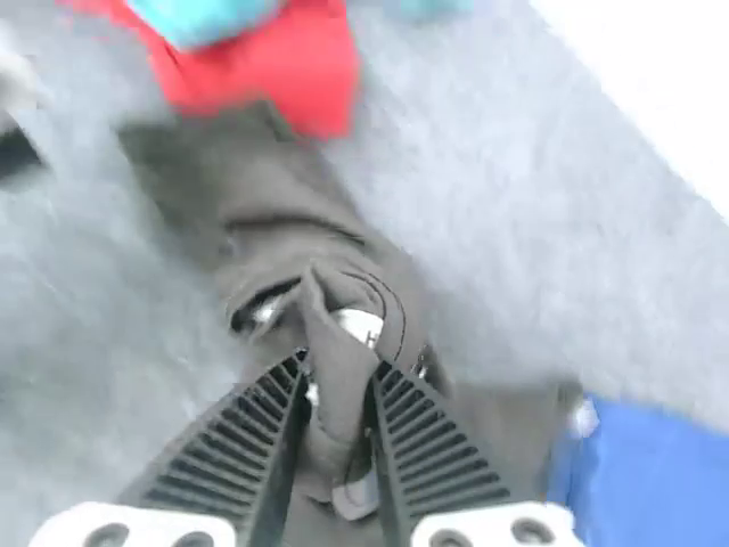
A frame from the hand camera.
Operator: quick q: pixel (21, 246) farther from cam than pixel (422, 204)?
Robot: Nope
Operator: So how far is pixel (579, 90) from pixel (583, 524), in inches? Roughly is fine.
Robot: Straight line: 12 inches.
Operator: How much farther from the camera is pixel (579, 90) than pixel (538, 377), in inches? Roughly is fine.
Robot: Depth difference is 2 inches.
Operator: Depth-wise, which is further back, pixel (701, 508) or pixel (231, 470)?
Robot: Pixel (701, 508) is the farther one.
